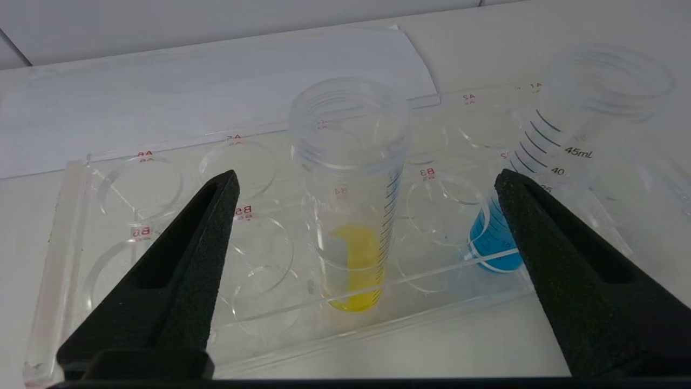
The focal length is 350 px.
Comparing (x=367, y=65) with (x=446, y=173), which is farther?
(x=367, y=65)

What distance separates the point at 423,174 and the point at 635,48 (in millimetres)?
256

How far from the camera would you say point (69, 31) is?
10.42 inches

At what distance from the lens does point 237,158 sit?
0.755ft

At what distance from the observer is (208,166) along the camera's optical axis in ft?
0.743

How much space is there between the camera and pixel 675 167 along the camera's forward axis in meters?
0.240

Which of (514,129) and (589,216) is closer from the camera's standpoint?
(589,216)

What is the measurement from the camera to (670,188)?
23.0cm

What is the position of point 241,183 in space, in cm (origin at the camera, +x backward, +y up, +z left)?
(-22.0, 0.5, 6.4)

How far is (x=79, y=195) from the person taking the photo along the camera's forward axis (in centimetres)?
21.3

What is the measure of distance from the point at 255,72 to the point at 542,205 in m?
0.237

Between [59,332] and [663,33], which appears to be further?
[663,33]

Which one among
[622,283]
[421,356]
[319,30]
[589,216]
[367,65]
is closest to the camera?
[622,283]

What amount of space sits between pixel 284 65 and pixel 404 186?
14.4 centimetres

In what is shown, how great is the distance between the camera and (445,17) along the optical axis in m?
0.326

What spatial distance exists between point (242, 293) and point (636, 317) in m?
0.162

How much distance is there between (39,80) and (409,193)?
28.7 centimetres

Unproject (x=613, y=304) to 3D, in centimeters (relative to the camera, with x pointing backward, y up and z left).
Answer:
(-7.0, -2.3, -5.5)

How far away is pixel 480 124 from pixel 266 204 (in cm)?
16.3

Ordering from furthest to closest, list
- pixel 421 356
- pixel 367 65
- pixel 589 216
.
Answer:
1. pixel 367 65
2. pixel 589 216
3. pixel 421 356

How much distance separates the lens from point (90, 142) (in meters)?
0.233

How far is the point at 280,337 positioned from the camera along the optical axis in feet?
0.568

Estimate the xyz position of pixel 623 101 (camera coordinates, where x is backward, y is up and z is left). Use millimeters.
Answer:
(-90, 24, -73)
